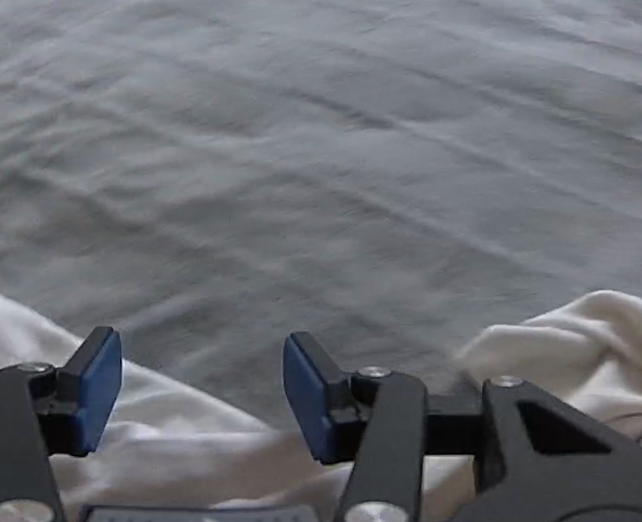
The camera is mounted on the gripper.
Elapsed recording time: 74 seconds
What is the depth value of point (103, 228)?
I'd say 216 mm.

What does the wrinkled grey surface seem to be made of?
It seems to be made of fabric.

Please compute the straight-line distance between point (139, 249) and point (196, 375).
Somewhere around 58 mm.

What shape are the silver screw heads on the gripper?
Round.

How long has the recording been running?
It has been running for 74 seconds.

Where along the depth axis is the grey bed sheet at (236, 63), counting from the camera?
The depth is 308 mm.

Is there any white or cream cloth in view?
Yes, there is.

